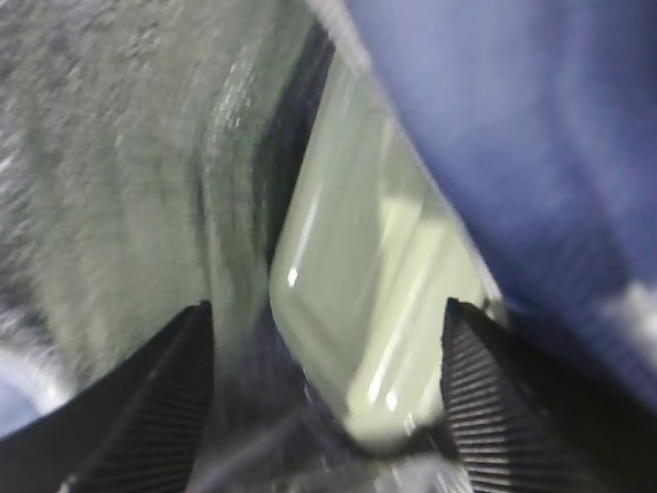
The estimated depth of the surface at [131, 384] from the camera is 8 cm.
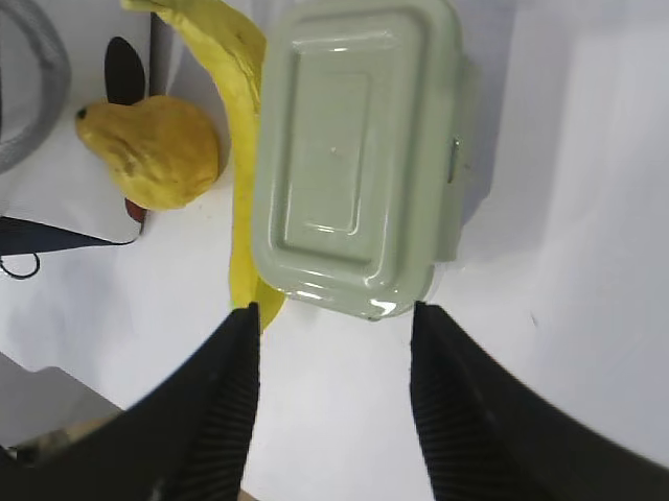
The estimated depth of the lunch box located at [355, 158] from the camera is 22 cm.
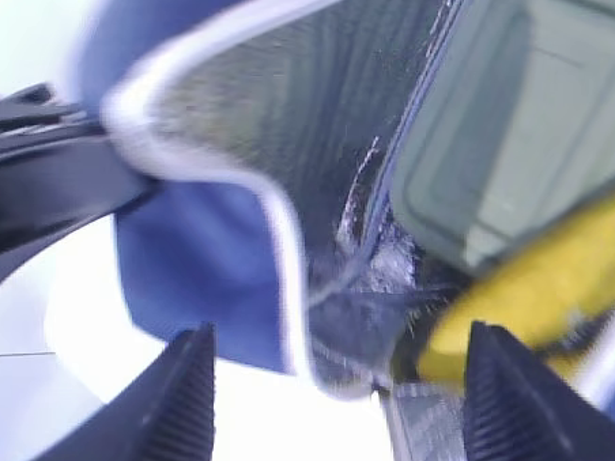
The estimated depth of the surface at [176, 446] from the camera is 10 cm.
